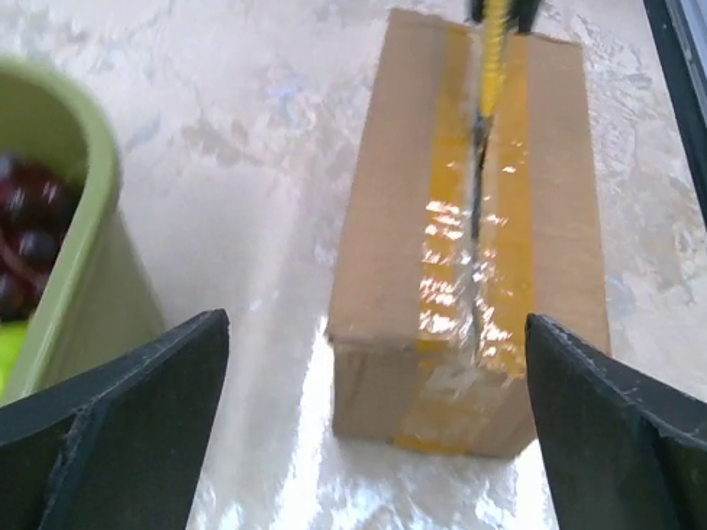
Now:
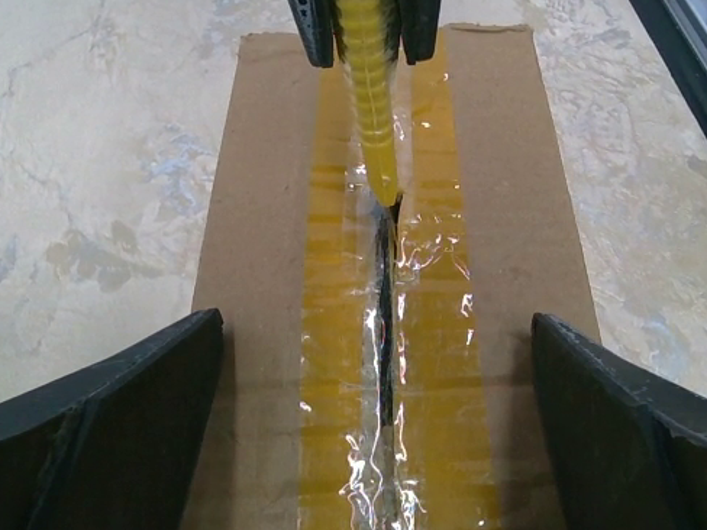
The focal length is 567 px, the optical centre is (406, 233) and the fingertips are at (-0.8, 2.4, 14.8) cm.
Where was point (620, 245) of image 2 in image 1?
[604, 224]
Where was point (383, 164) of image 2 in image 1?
[492, 87]
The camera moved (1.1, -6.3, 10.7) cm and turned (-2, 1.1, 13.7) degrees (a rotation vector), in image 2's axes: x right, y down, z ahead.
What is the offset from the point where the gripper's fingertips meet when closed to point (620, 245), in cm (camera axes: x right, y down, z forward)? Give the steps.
Match in image 1: (604, 224)
Lens distortion: small
Without the rotation = (604, 224) rotated by (2, -1.1, -13.7) degrees = (582, 159)
Parallax in y = 159 − 245 = -86 px
Pixels from centre = 159 − 233 = -74 px
Depth = (focal length × move down − pixels from centre × move ahead) / parallax = (567 × (-6.3) − (-74) × 10.7) / (-86) = (-3572.1 − (-791.8)) / (-86) = -2780.3 / (-86) = 32.3 cm
Right of the camera = (x − centre x) × depth / focal length = (620 − 406) × 32.3 / 567 = 12.2 cm
Down from the camera = (y − centre y) × depth / focal length = (245 − 233) × 32.3 / 567 = 0.7 cm
From the fingertips = (right, down, depth) − fingertips = (12.2, 0.7, 32.3) − (-0.8, 2.4, 14.8) = (13.0, -1.7, 17.5) cm
Would closing now pinch that exact spot? no
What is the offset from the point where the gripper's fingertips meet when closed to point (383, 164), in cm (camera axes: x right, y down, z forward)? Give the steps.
Match in image 1: (492, 87)
Lens distortion: small
Without the rotation = (492, 87) rotated by (2, -1.1, -13.7) degrees = (442, 51)
Parallax in y = 51 − 164 = -113 px
Pixels from centre = 51 − 233 = -182 px
Depth = (focal length × move down − pixels from centre × move ahead) / parallax = (567 × (-6.3) − (-182) × 10.7) / (-113) = (-3572.1 − (-1947.4)) / (-113) = -1624.7 / (-113) = 14.4 cm
Right of the camera = (x − centre x) × depth / focal length = (383 − 406) × 14.4 / 567 = -0.6 cm
Down from the camera = (y − centre y) × depth / focal length = (164 − 233) × 14.4 / 567 = -1.8 cm
From the fingertips = (right, down, depth) − fingertips = (-0.6, -1.8, 14.4) − (-0.8, 2.4, 14.8) = (0.2, -4.2, -0.4) cm
Would closing now pinch that exact spot? no
